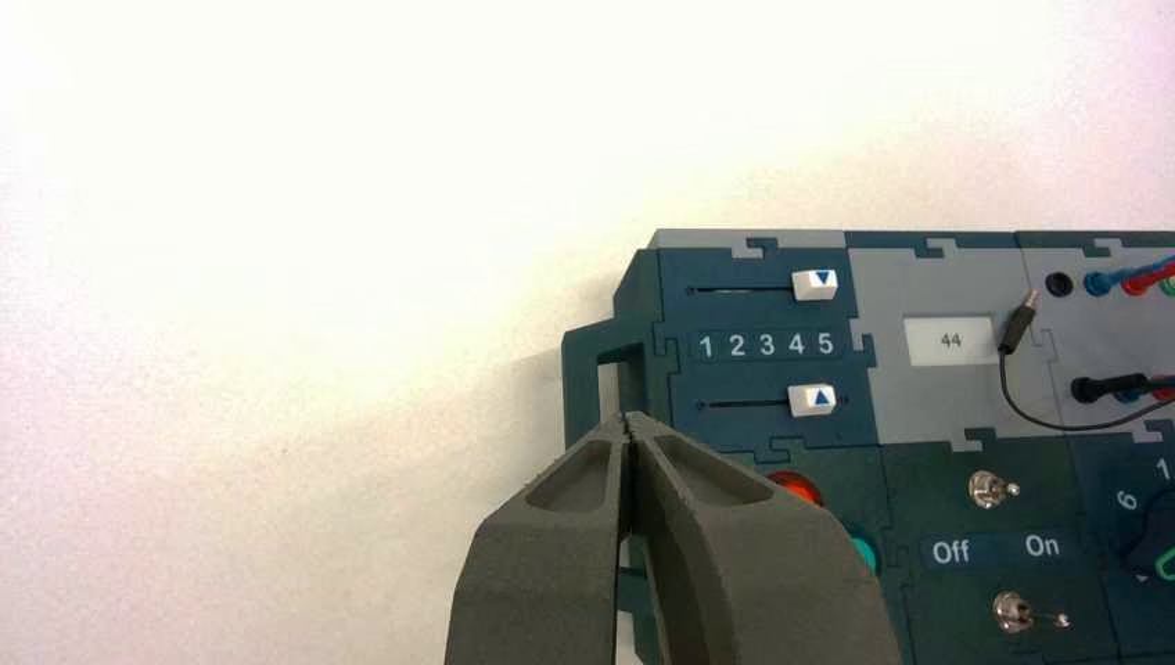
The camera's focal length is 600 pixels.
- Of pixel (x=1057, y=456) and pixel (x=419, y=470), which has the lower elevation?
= pixel (x=419, y=470)
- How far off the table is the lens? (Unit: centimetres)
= 35.0
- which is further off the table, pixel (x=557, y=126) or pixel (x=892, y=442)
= pixel (x=892, y=442)
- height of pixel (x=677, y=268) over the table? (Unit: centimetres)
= 8.4
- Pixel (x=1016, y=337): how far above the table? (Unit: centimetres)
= 9.2
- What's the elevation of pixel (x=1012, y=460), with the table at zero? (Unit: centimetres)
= 8.4
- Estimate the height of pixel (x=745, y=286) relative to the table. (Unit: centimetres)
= 8.3
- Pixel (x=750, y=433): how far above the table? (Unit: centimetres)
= 8.4
